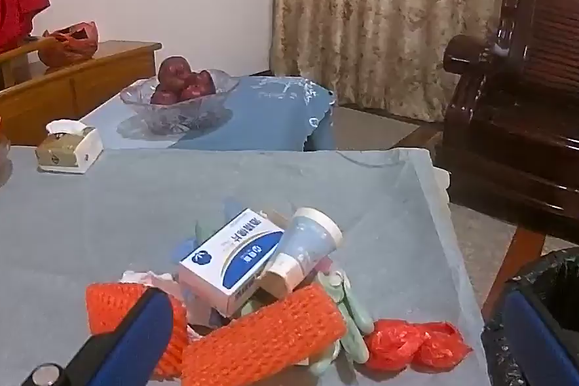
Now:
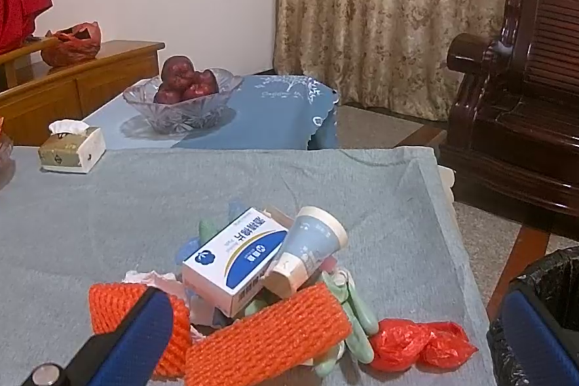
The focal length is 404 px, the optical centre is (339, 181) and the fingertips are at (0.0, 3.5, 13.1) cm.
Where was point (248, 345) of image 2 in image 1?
[244, 344]
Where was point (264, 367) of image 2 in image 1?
[260, 366]
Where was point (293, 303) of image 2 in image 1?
[288, 303]
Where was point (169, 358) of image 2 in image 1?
[167, 357]
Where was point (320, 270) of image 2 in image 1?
[316, 270]
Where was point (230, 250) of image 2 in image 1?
[226, 251]
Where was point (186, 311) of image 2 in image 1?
[183, 311]
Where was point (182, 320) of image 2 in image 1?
[179, 320]
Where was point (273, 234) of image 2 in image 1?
[269, 235]
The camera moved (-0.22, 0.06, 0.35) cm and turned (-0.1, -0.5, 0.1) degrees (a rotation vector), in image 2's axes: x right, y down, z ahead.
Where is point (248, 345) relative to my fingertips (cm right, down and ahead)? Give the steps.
In image 1: (244, 344)
Lens distortion: too large to triangulate
Depth: about 27.3 cm
Right of the camera: about -6.7 cm
Down from the camera: about 12.0 cm
From the fingertips = (right, down, depth) - fingertips = (-6.7, 12.0, 27.3) - (0.0, 3.5, 13.1) = (-6.7, 8.5, 14.2) cm
Would the fingertips close on that exact spot? no
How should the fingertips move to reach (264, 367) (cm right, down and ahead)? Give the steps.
In image 1: (260, 366)
Lens distortion: too large to triangulate
Depth: about 25.4 cm
Right of the camera: about -5.1 cm
Down from the camera: about 12.8 cm
From the fingertips = (right, down, depth) - fingertips = (-5.1, 12.8, 25.4) - (0.0, 3.5, 13.1) = (-5.1, 9.3, 12.3) cm
Would the fingertips close on that exact spot? no
